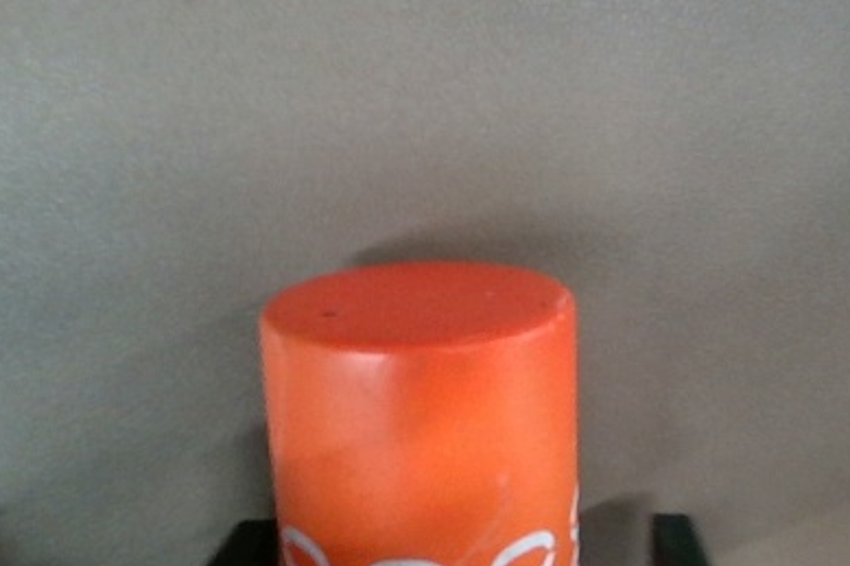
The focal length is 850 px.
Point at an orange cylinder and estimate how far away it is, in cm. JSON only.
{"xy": [418, 376], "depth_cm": 10.5}
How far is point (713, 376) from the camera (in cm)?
15.7
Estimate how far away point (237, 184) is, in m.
0.141
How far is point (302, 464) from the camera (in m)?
0.113
